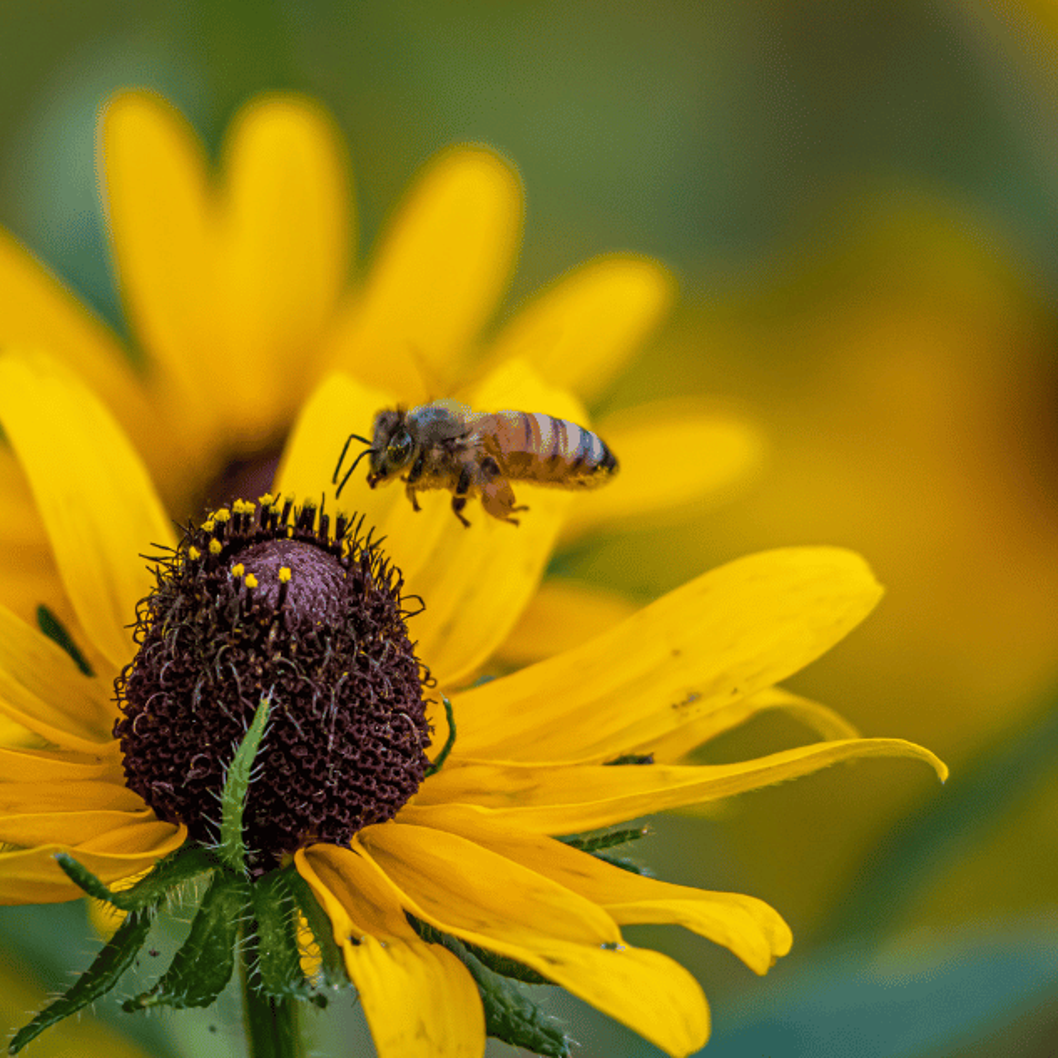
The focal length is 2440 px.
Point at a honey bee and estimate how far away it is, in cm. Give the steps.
Pixel: (477, 453)
Opposite edges: (343, 448), (614, 460)
Span in pixels = √((614 - 343)² + (460 - 448)²) = 271 px
True span ≈ 1.5 cm
Distance from the camera = focal length · true span / span in pixels = 2440 · 1.5 / 271 = 13.5 cm
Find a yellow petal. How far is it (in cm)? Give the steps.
Pixel: (630, 784)
Opposite edges: (415, 799), (935, 759)
Span in pixels = √((935 - 415)² + (799 - 759)²) = 522 px
True span ≈ 2.4 cm
Distance from the camera = focal length · true span / span in pixels = 2440 · 2.4 / 522 = 11.2 cm
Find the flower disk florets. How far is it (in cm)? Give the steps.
Pixel: (288, 654)
Opposite edges: (263, 497), (291, 849)
Span in pixels = √((291 - 263)² + (849 - 497)²) = 353 px
True span ≈ 1.7 cm
Distance from the camera = focal length · true span / span in pixels = 2440 · 1.7 / 353 = 11.8 cm
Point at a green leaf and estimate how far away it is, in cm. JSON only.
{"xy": [241, 791], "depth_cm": 10.6}
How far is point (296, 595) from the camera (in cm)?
12.1
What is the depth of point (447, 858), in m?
0.114
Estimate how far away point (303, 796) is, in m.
0.117
